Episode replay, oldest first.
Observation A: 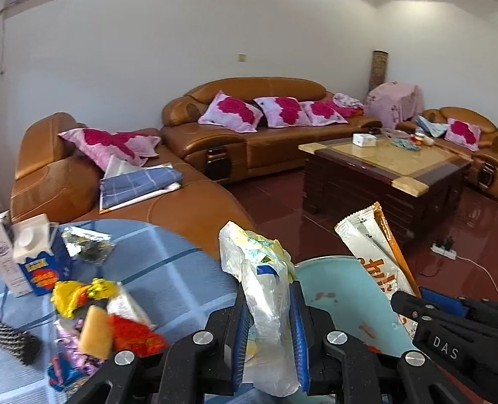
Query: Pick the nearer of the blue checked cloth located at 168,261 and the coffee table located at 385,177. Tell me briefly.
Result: It looks like the blue checked cloth is nearer.
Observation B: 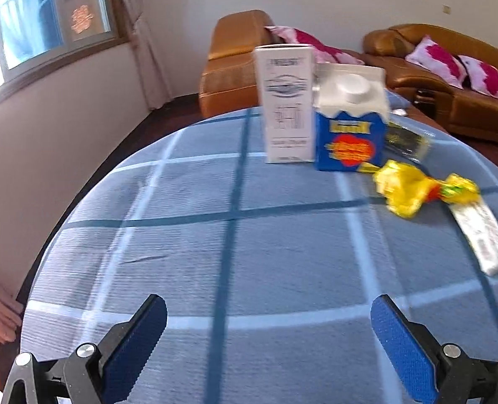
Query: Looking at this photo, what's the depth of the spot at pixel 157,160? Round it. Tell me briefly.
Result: It's roughly 1 ft from the lens.
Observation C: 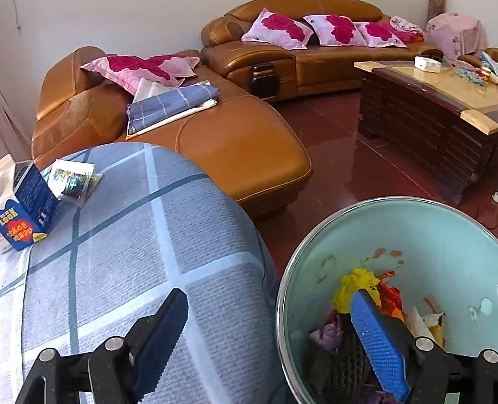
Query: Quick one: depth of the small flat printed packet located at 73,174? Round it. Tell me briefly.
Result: It's about 1 ft away.
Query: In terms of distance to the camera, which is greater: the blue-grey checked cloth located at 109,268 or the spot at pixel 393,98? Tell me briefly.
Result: It's the spot at pixel 393,98.
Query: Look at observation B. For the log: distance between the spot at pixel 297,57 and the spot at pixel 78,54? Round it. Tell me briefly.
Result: I get 6 ft.
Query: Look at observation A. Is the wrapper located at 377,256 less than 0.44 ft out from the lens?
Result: nope
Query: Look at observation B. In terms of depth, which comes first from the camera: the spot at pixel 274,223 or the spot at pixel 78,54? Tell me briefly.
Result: The spot at pixel 274,223, by the look of it.
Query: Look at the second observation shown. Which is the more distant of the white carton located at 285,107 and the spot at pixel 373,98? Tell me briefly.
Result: The white carton located at 285,107 lies farther out.
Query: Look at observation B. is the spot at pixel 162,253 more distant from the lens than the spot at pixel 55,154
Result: nope
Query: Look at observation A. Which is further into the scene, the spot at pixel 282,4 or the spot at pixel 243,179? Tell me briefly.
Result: That would be the spot at pixel 282,4.
